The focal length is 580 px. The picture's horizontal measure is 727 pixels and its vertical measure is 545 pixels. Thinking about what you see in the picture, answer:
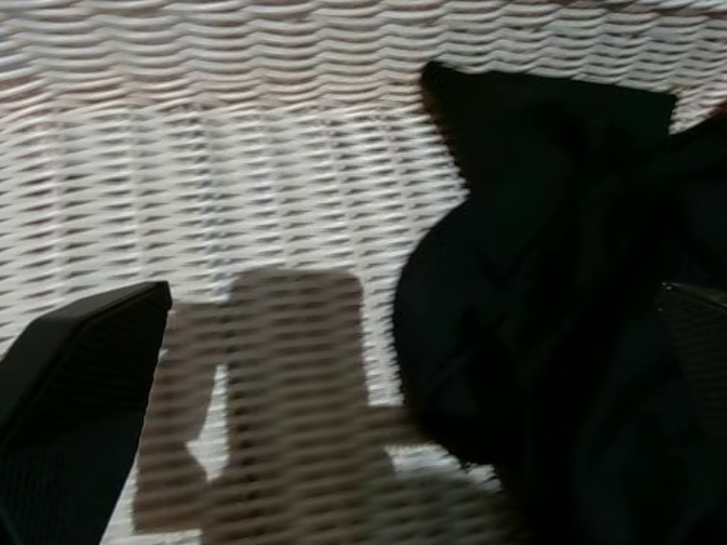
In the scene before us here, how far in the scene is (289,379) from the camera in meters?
0.195

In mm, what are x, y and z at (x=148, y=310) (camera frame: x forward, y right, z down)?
(98, -36, 6)

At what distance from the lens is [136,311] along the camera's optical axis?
94mm

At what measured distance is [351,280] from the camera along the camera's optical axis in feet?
0.684

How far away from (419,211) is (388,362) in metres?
0.058

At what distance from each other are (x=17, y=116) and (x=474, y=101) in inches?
6.45

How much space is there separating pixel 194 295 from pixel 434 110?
0.117m

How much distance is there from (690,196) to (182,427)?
7.21 inches

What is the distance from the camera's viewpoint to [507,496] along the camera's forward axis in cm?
20.3

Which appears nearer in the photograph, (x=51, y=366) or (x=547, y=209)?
(x=51, y=366)

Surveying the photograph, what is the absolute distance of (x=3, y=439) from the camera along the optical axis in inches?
2.48

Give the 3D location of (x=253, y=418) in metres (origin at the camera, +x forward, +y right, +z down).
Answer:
(0.189, -0.035, 0.047)

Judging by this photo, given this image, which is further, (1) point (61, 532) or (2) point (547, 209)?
(2) point (547, 209)

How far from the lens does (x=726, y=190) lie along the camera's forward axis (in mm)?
197

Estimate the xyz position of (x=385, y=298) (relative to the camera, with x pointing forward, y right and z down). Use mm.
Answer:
(210, 8, 9)

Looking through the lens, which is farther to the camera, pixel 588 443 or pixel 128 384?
pixel 588 443

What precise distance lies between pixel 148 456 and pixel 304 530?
53 mm

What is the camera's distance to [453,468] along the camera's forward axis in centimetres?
20.1

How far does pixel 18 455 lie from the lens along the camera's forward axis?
0.065 meters

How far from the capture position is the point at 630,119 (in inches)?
9.14
